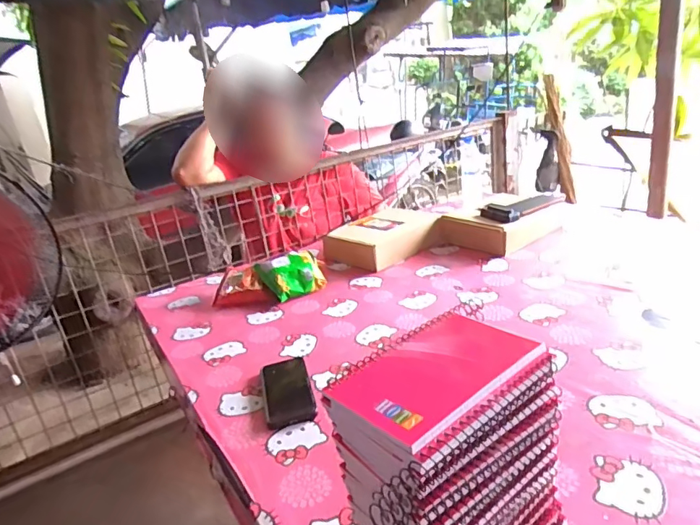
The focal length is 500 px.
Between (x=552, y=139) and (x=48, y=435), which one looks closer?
(x=48, y=435)

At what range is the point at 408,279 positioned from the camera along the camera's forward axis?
3.813 ft

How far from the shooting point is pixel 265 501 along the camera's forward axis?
1.964ft

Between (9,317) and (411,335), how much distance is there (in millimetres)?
1143

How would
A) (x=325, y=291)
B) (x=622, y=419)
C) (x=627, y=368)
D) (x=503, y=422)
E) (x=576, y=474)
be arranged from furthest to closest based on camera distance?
(x=325, y=291), (x=627, y=368), (x=622, y=419), (x=576, y=474), (x=503, y=422)

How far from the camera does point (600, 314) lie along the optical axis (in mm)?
906

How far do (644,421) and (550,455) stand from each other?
373mm

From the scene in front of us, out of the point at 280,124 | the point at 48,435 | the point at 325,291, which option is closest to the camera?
the point at 325,291

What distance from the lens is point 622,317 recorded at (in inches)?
34.75

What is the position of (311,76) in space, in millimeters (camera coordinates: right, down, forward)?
(-173, -840, 2251)

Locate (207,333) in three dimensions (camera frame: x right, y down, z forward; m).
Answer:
(-0.296, 0.149, 1.050)

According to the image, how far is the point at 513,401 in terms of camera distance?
0.304 m

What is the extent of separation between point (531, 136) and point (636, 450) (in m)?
1.604

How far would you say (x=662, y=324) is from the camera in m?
0.851

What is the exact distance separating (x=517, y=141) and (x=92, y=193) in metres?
1.918

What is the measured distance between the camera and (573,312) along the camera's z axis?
92.5 centimetres

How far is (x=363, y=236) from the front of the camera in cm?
136.8

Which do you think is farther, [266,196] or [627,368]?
[266,196]

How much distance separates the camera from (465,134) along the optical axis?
1831 millimetres

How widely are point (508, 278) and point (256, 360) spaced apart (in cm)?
56.9

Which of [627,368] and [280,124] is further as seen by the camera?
[280,124]

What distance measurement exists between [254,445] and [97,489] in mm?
959

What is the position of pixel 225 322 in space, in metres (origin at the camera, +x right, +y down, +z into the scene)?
(-0.266, 0.130, 1.080)
